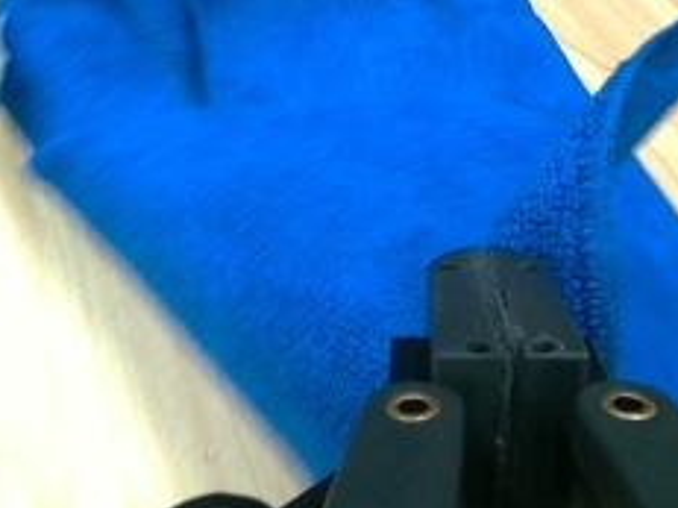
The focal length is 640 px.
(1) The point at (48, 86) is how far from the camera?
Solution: ~218 mm
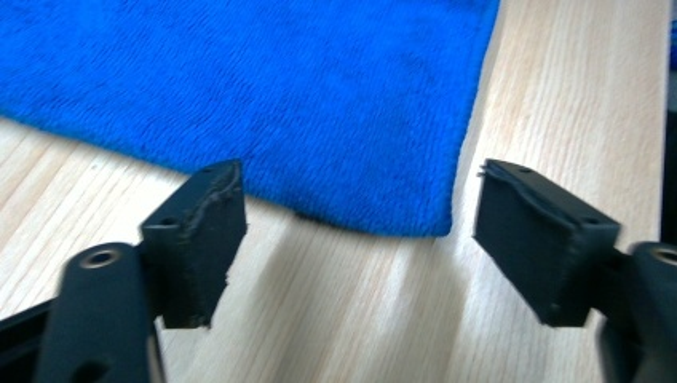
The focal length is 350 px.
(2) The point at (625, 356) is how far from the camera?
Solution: ~62 mm
